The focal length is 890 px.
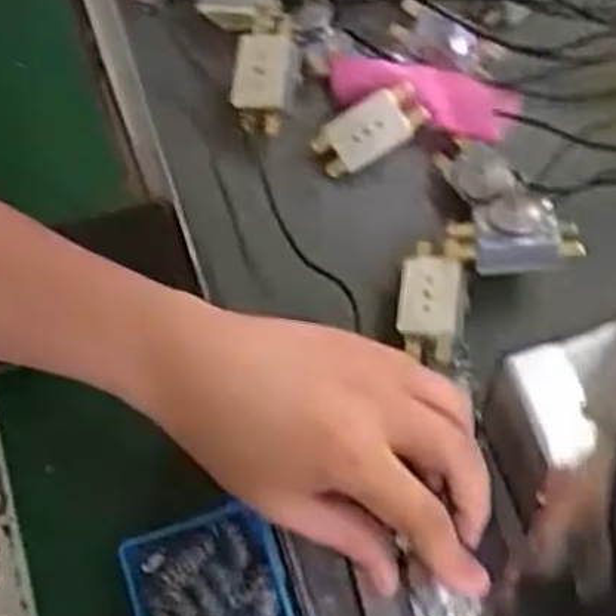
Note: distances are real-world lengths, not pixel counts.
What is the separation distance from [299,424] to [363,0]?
0.26 meters

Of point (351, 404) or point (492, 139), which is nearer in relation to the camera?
point (351, 404)

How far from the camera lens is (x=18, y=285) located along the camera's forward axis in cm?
37.1

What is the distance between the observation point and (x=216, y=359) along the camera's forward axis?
0.34m

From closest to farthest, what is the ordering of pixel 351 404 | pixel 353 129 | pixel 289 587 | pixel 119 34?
pixel 351 404 < pixel 289 587 < pixel 353 129 < pixel 119 34

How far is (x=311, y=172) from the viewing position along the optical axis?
47.5 cm

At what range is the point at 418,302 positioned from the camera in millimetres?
417

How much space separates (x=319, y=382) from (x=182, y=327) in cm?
6.1

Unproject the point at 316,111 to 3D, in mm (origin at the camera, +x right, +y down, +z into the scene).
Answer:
(5, -109, 496)

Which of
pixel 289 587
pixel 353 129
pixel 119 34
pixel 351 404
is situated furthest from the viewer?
pixel 119 34

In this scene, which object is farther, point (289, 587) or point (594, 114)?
point (594, 114)

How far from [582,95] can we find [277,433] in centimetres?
27.3

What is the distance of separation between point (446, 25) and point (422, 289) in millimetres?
150

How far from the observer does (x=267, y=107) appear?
1.495 ft

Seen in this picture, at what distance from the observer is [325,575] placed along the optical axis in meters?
0.39

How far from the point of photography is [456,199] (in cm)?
46.0

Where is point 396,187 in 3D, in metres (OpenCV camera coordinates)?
(0.046, -0.063, 0.466)

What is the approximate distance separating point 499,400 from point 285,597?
0.436 ft

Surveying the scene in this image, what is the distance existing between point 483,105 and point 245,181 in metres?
0.13

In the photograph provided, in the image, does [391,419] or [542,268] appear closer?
[391,419]

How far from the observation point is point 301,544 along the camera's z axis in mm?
391

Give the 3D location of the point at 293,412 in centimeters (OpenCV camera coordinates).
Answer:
(-0.5, 3.9, 33.1)

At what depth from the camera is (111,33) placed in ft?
1.74
